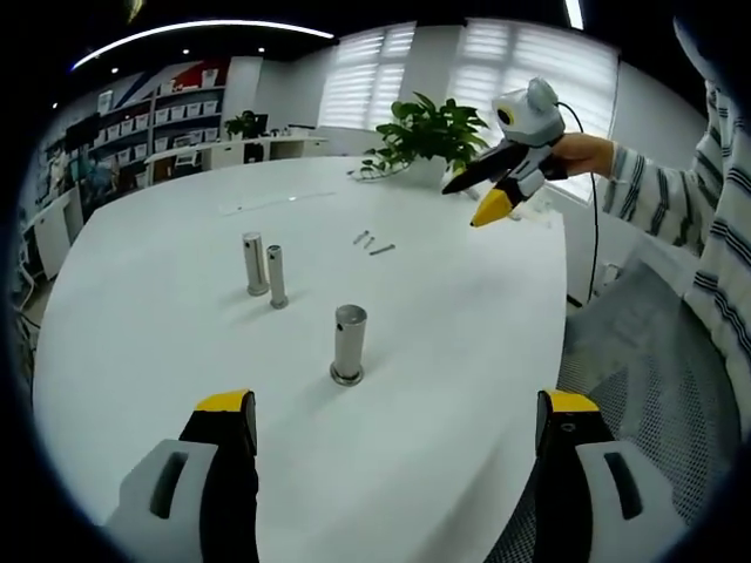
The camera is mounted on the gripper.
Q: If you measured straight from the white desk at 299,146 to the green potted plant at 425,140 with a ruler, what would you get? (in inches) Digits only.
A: 102.9
